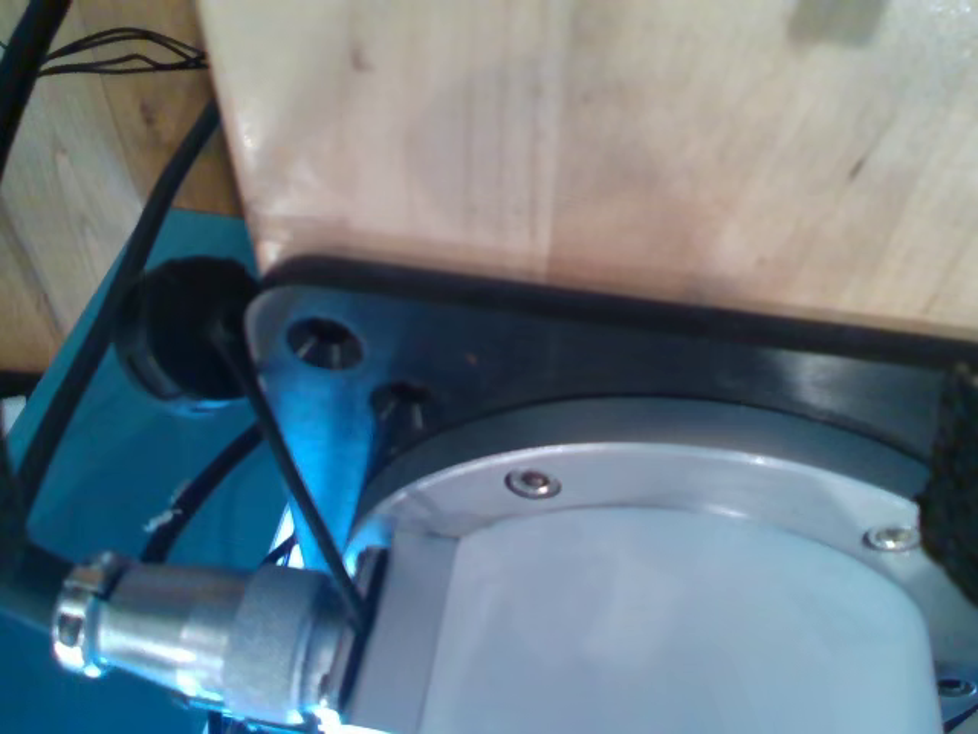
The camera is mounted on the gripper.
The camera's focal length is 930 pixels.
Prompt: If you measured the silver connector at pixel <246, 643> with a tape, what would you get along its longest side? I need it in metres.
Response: The actual length of the silver connector at pixel <246, 643> is close to 0.047 m.

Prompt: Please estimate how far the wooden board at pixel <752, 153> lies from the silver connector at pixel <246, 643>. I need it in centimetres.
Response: From the wooden board at pixel <752, 153> to the silver connector at pixel <246, 643> it is 10.7 cm.

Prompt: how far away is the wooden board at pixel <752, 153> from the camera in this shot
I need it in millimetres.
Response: Looking through the camera, the wooden board at pixel <752, 153> is about 105 mm away.

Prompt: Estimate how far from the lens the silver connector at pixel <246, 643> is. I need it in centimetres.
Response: The silver connector at pixel <246, 643> has a depth from the camera of 15.0 cm.

